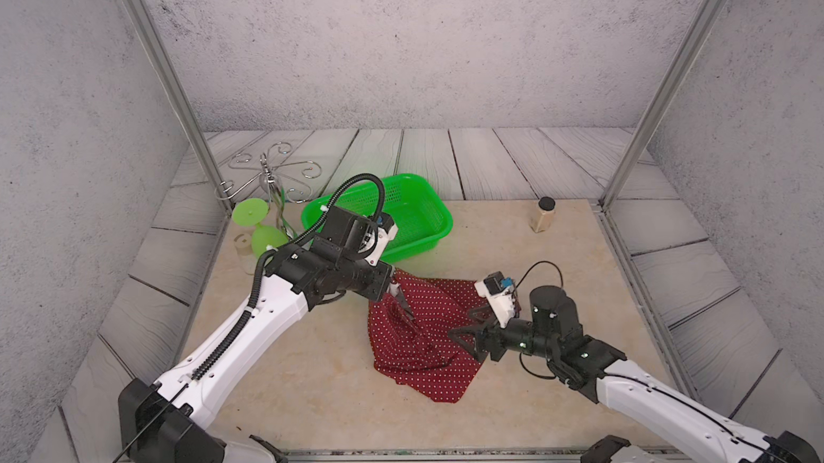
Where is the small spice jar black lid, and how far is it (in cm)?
(540, 223), 112.4 cm
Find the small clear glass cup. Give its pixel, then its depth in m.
(243, 246), 0.999 m
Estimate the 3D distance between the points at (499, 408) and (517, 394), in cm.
5.2
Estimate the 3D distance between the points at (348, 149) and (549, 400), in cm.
80.2
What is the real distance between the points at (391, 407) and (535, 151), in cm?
78.4
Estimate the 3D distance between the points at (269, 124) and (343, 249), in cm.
64.0
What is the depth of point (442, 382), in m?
0.850
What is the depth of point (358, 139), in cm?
110.7
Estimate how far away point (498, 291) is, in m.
0.693
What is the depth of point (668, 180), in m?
1.005
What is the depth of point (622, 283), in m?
1.052
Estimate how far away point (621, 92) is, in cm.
100.3
